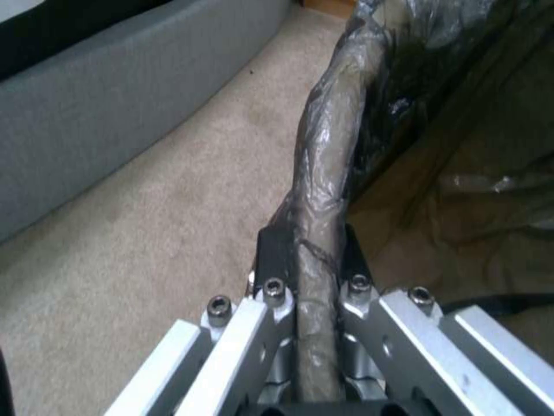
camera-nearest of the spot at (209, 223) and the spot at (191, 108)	spot at (209, 223)
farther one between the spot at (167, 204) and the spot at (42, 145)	spot at (167, 204)
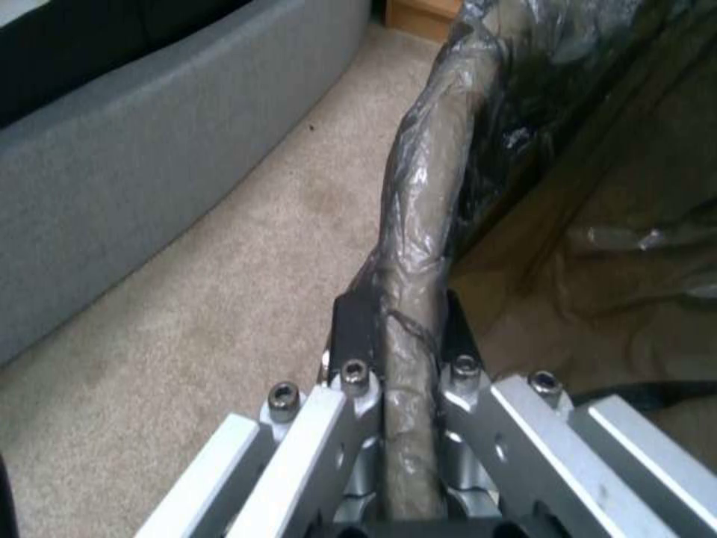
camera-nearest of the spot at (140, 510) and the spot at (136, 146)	spot at (140, 510)
